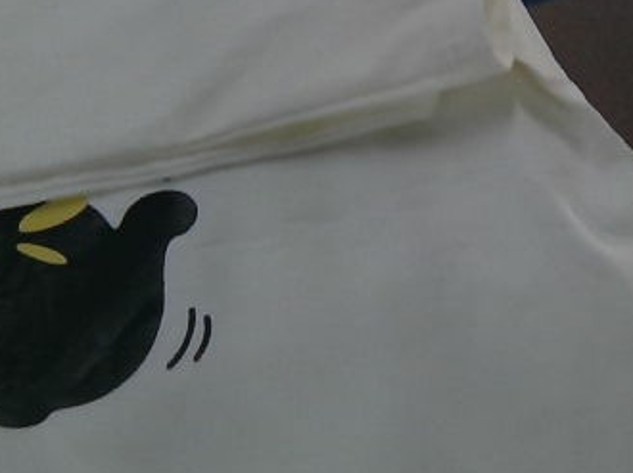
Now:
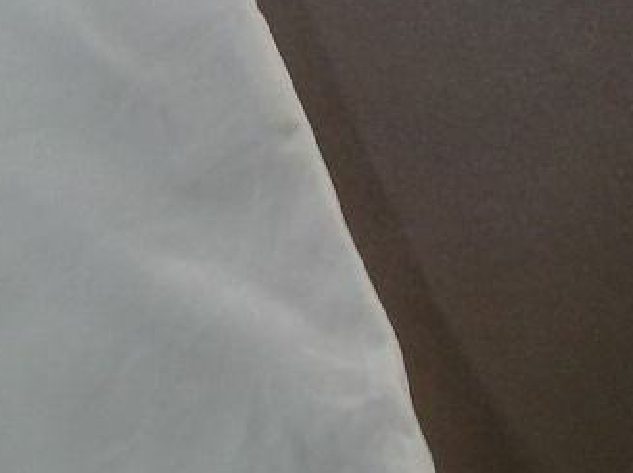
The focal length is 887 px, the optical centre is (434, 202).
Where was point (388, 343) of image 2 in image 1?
out of view
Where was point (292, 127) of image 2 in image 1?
out of view
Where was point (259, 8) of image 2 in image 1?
out of view
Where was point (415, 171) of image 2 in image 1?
out of view
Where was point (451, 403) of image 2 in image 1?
out of view
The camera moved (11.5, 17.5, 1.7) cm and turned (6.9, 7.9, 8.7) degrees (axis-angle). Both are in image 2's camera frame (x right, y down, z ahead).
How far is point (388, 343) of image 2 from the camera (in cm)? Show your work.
In image 1: out of view, so can't triangulate
Depth ≈ 17.9 cm
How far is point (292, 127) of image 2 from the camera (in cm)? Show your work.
In image 1: out of view, so can't triangulate
Depth ≈ 20.1 cm
